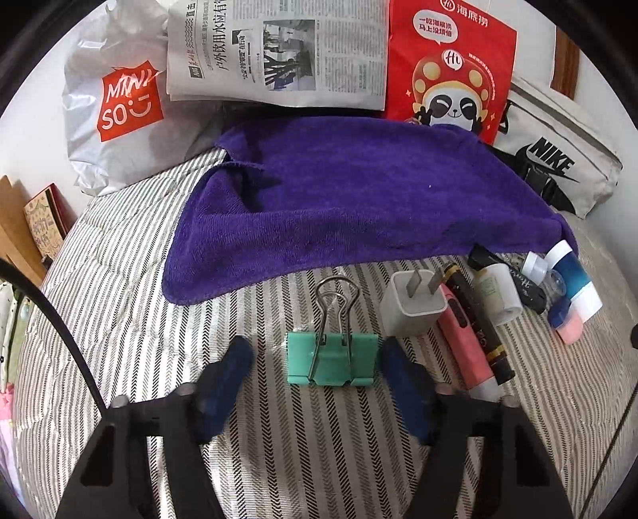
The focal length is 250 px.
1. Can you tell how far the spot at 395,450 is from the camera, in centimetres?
8.8 cm
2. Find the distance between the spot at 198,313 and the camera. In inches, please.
5.3 in
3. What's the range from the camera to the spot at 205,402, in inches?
2.7 in
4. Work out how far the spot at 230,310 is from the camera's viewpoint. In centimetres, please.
13.6 cm
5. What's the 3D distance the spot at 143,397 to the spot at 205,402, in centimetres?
7.0 cm
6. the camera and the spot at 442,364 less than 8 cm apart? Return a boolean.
false
